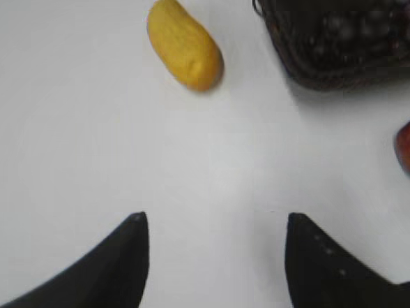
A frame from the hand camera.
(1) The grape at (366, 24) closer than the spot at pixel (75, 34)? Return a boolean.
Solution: true
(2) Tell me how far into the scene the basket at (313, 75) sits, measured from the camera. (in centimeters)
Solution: 29.1 cm
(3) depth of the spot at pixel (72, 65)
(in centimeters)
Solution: 43.9 cm
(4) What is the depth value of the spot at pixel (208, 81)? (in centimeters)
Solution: 37.6 cm
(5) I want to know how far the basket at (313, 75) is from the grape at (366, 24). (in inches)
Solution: 4.9 in
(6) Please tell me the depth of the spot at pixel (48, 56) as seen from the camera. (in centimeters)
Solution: 44.6 cm
